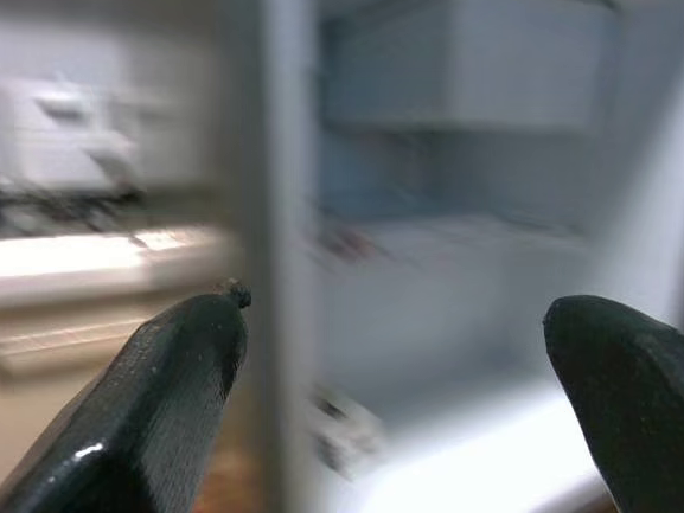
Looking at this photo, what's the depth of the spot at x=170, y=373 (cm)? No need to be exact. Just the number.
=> 7
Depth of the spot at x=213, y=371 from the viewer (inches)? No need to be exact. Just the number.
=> 3
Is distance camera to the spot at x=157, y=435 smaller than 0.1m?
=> Yep
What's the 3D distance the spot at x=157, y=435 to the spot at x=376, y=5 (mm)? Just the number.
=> 390
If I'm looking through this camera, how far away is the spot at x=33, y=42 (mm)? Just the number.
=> 880
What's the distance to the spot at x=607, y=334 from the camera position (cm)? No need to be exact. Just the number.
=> 8
